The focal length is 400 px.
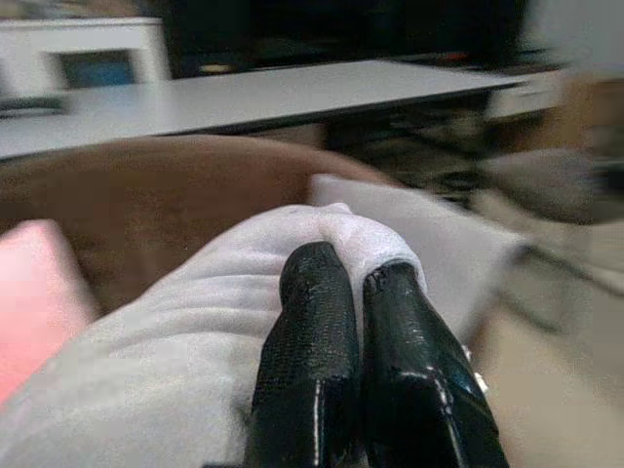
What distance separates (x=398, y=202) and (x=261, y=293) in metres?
0.400

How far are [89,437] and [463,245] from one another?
16.98 inches

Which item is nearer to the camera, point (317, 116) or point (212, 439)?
point (212, 439)

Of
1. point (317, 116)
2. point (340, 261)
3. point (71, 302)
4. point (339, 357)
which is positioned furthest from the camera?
point (317, 116)

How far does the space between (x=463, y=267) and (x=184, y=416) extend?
414 mm

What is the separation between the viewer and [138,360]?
86 mm

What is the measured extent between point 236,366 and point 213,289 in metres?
0.037

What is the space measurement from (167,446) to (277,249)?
65 millimetres

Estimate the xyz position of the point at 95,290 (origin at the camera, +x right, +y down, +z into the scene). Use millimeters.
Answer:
(-300, 77, 543)

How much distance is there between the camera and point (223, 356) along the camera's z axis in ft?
0.286

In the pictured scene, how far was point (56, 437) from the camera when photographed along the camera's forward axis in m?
0.070

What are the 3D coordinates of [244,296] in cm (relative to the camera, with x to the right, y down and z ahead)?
(-2.0, 1.8, 11.2)

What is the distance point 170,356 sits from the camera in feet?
0.284

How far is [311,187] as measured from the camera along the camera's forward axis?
656mm

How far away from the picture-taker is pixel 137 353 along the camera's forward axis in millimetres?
90

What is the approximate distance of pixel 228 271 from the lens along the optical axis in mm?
124

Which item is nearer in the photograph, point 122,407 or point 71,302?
point 122,407

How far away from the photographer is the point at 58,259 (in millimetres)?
487

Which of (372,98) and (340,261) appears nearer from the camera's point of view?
(340,261)

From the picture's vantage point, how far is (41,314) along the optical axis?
16.95 inches

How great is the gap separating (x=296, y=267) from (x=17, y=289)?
18.58 inches

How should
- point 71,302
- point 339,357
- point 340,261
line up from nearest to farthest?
point 339,357 < point 340,261 < point 71,302

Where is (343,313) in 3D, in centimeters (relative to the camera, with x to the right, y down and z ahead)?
(0.5, 1.4, 6.8)
